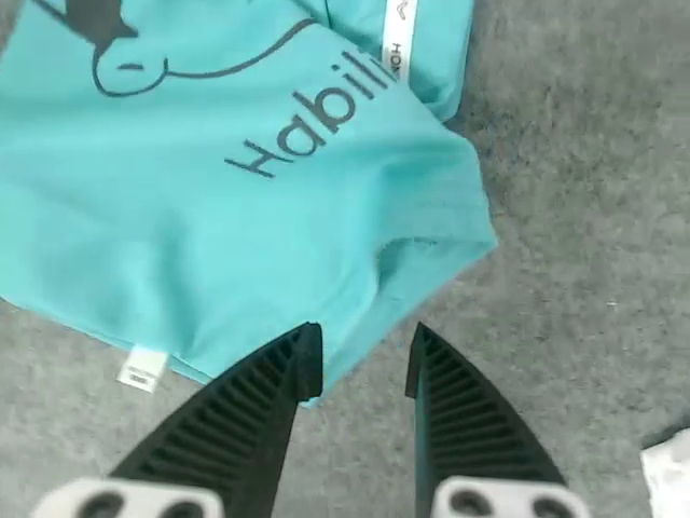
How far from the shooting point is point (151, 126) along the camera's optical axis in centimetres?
17.1

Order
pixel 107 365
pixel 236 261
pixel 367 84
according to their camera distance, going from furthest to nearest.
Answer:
pixel 107 365
pixel 236 261
pixel 367 84

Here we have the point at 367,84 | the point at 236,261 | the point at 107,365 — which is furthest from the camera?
the point at 107,365

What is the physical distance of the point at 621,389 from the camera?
22.8cm

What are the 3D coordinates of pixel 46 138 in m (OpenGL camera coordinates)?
(-0.108, 0.042, -0.171)

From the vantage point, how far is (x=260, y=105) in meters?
0.168

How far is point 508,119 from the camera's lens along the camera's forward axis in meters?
0.195

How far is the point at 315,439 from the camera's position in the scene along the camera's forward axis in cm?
23.0

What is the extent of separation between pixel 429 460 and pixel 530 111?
15.4cm

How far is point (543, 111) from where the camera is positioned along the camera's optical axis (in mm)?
195

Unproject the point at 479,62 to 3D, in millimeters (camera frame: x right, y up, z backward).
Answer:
(48, 76, -189)

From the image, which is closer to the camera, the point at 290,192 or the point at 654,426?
the point at 290,192

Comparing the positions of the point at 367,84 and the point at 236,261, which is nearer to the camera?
the point at 367,84

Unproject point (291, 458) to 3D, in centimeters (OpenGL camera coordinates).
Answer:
(-3.0, -9.4, -23.2)

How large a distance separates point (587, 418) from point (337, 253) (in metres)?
0.149

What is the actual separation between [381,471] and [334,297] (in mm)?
103

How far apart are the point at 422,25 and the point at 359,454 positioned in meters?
0.186

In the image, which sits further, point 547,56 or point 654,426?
point 654,426

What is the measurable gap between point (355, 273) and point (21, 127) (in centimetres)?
12.9

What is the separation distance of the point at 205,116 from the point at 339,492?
18.2cm

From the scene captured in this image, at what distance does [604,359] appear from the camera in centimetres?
22.4

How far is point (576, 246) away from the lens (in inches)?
8.23

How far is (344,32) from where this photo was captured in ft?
0.554
